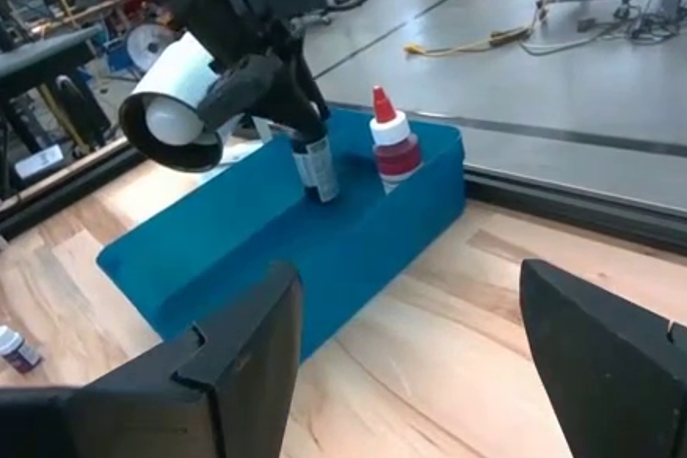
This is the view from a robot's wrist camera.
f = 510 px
What is the two-direction offset between the gripper axis and the tiny bottle at (19,353), in centimetres?
Answer: left 28.8, down 20.9
Lateral offset direction of the blue tray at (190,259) relative to the TCP: left or right?
Answer: left
how far ahead along the gripper direction is the tiny bottle at (19,353)
Give it in centimetres. Leave out the unit.
Answer: 23.8
